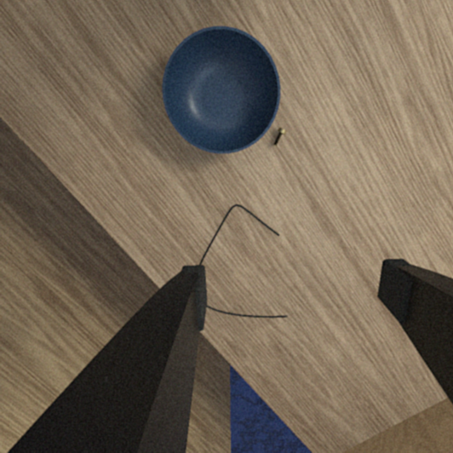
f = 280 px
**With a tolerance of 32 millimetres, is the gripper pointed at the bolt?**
no

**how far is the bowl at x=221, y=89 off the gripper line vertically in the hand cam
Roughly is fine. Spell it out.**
up ninety-nine millimetres

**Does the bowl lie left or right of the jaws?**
left

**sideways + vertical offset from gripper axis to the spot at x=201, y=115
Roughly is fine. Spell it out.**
left sixty-two millimetres / up sixty-nine millimetres

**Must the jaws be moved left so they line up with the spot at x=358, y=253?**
no

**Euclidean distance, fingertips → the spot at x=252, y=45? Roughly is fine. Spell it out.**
two hundred ninety-five millimetres

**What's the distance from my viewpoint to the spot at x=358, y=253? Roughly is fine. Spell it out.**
four hundred thirty-one millimetres

